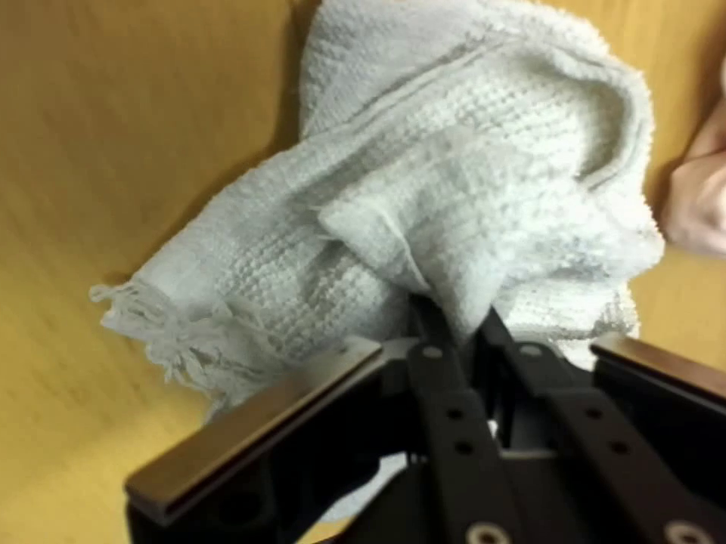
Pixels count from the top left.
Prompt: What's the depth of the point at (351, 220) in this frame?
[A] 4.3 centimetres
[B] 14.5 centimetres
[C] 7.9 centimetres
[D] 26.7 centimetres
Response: B

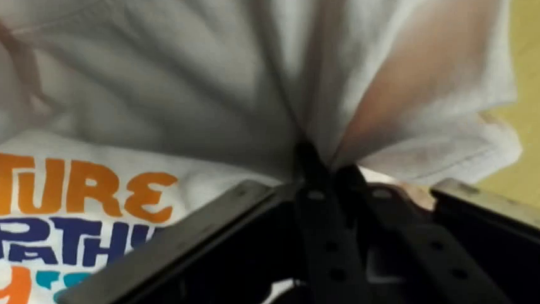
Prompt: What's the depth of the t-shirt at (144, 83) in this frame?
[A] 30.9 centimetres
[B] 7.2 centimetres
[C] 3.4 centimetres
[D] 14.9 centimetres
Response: D

